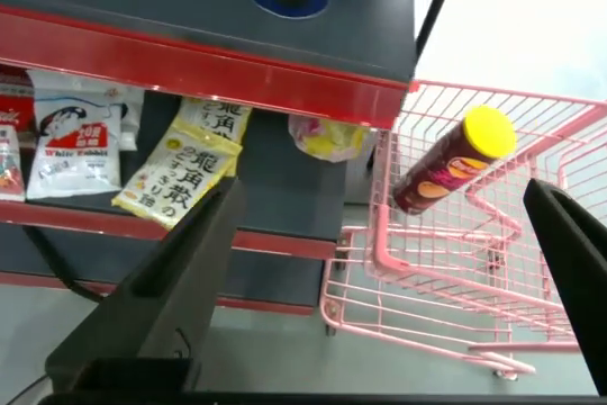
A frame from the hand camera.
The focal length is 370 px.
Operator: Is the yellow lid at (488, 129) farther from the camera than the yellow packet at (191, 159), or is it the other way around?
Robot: the yellow packet
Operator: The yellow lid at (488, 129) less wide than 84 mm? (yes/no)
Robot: yes
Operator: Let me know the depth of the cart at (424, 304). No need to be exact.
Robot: 45 in
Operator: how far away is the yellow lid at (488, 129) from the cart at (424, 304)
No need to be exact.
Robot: 32 in
